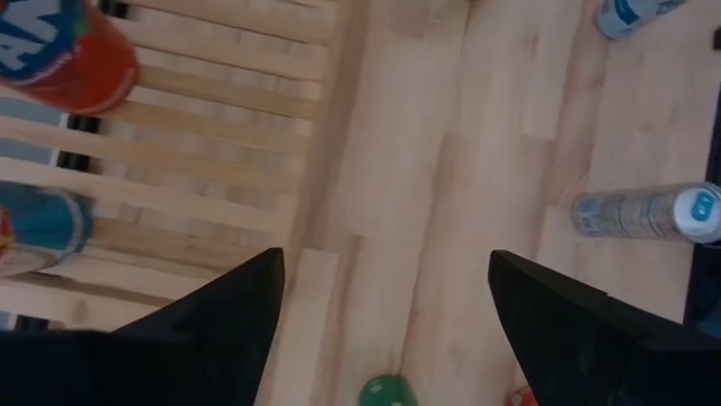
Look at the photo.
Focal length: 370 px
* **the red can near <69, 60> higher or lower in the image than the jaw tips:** higher
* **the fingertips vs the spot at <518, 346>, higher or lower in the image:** higher
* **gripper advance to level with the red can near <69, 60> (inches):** 4
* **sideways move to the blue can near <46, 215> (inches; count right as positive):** -7
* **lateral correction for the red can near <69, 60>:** left
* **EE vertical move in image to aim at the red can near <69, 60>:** up
